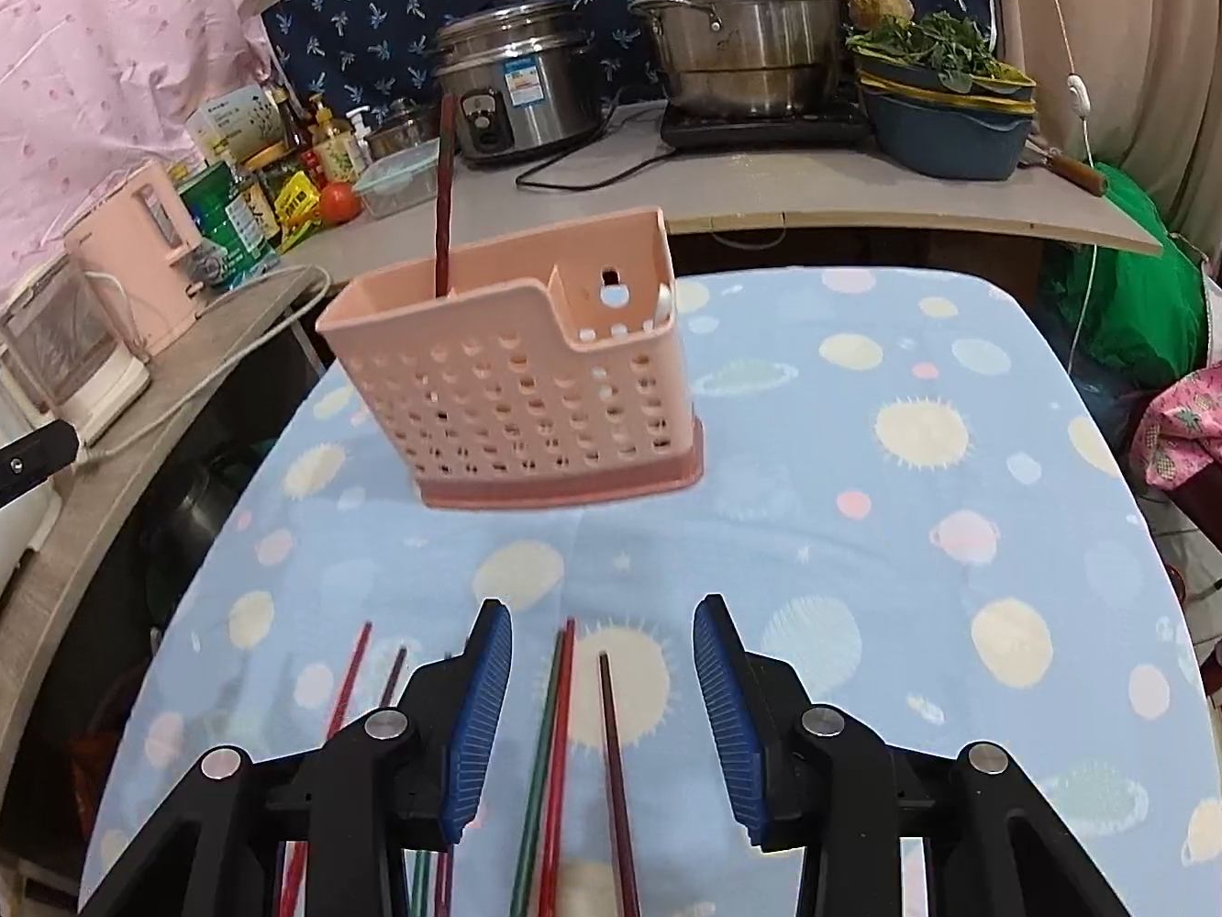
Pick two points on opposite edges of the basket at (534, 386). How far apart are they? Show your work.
True size ≈ 15.8 cm
Edges: (484, 241), (533, 507)
Size in the image = √((533 - 484)² + (507 - 241)²) = 270 px
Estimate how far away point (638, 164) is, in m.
0.67
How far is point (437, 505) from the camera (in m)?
0.36
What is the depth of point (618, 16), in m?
0.80
